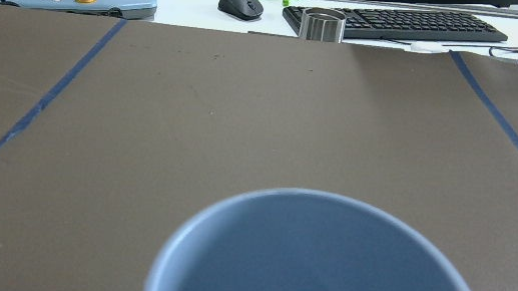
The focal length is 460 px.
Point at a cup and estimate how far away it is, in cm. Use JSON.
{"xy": [323, 25], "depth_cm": 59.0}
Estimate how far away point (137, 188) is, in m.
0.297
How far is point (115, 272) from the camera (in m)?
0.238
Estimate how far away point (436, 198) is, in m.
0.318
